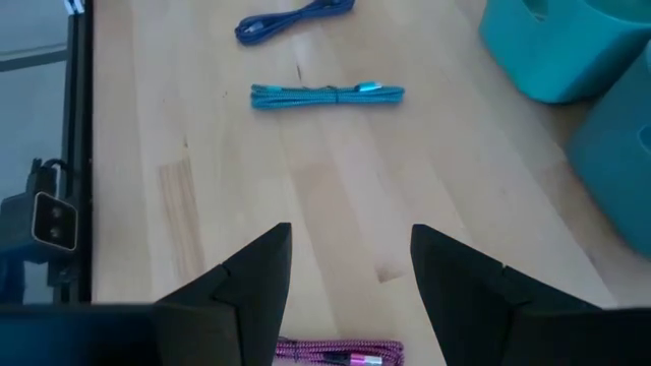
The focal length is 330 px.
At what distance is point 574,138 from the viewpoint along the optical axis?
1.070 ft

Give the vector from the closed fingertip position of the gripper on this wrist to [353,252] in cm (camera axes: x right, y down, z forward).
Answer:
(1.6, 4.3, 17.9)

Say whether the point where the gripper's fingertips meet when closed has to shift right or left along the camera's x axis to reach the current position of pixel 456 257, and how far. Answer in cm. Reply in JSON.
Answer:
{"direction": "right", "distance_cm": 2.2}

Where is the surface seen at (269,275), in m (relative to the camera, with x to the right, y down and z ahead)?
(-0.012, 0.021, 0.075)

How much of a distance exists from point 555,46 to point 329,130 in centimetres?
22.7

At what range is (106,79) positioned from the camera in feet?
1.230

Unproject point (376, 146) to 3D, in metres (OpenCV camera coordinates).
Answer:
(0.055, -0.036, 0.338)

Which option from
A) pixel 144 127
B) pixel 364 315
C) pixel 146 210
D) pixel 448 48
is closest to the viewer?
pixel 364 315

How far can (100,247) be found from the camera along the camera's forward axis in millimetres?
289

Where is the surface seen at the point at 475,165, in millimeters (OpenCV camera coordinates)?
(153, -17, 330)

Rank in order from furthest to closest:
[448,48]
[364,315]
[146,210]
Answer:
[448,48] → [146,210] → [364,315]

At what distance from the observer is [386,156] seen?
333 millimetres

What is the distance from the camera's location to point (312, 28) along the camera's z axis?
0.415m

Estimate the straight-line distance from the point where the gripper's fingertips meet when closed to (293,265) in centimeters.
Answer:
18.5

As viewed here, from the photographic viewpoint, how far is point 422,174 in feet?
1.065

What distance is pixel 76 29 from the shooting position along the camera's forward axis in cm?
40.6

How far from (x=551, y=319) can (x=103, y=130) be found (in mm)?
403

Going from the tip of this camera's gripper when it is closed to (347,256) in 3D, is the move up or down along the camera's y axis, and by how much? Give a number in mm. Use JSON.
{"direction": "down", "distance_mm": 46}

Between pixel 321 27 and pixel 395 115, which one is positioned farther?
pixel 321 27

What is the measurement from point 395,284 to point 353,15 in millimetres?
337

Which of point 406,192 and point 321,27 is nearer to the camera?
point 406,192

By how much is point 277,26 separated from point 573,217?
1.242ft

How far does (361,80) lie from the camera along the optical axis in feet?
1.237

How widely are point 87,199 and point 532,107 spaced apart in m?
0.468

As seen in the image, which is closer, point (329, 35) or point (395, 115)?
point (395, 115)

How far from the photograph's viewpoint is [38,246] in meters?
0.241

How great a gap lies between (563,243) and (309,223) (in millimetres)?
229
